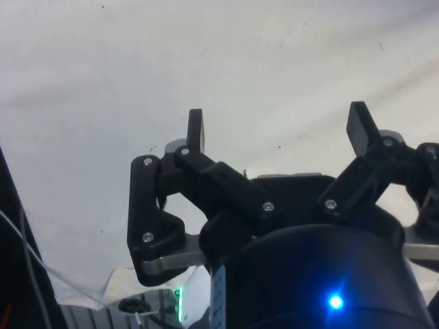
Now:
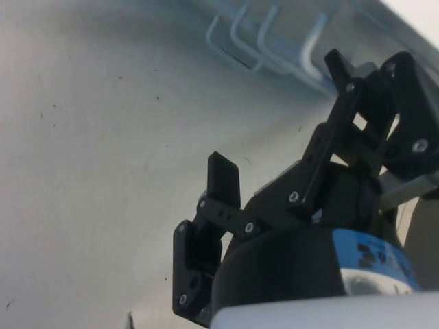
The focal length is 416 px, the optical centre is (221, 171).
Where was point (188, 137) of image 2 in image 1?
[327, 16]
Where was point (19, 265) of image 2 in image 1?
[162, 119]
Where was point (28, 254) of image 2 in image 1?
[170, 111]
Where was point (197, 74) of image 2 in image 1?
out of view
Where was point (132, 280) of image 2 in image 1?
[250, 144]
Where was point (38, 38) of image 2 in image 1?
out of view
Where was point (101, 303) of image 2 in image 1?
[223, 159]
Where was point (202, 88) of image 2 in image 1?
out of view
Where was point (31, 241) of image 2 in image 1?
[174, 101]
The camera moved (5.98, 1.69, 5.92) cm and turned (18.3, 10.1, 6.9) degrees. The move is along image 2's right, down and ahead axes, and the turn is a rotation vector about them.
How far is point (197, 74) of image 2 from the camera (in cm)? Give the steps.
In image 1: out of view, so can't triangulate
Depth ≈ 48.6 cm
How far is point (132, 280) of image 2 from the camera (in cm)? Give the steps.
In image 1: (250, 144)
Lens distortion: small
Without the rotation = (250, 144) rotated by (-18.3, -10.1, -6.9) degrees = (180, 281)
Disparity in x = 180 − 132 = 48 px
Pixels from centre = 180 − 221 = -41 px
Depth = (focal length × move right − pixels from centre × move ahead) / disparity = (416 × 5.98 − (-41) × 5.92) / 48 = (2487.68 − (-242.72)) / 48 = 2730.4 / 48 = 56.9 cm
